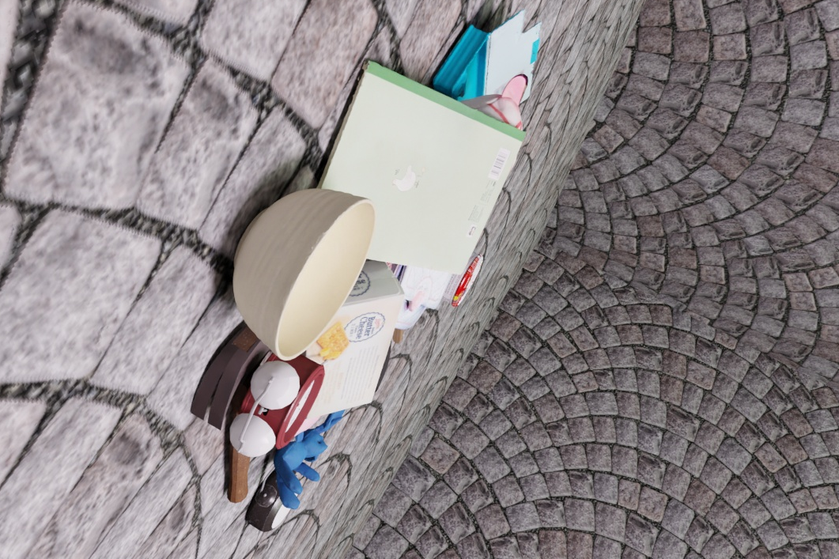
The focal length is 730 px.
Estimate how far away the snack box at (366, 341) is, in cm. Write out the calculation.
Endpoints: (376, 260), (328, 414)
Real size ~ 18.0 cm
Size in the image = sqrt((376 - 328)**2 + (414 - 260)**2) = 161 px
Distance from the camera = focal length * real size / size in the image = 730 * 18.0 / 161 = 81.6 cm
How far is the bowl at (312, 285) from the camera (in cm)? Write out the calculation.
Endpoints: (358, 196), (278, 357)
Real size ~ 15.1 cm
Size in the image = sqrt((358 - 278)**2 + (357 - 196)**2) = 180 px
Distance from the camera = focal length * real size / size in the image = 730 * 15.1 / 180 = 61.2 cm
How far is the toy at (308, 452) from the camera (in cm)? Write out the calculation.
Endpoints: (329, 414), (293, 509)
Real size ~ 14.5 cm
Size in the image = sqrt((329 - 293)**2 + (509 - 414)**2) = 102 px
Distance from the camera = focal length * real size / size in the image = 730 * 14.5 / 102 = 103.8 cm
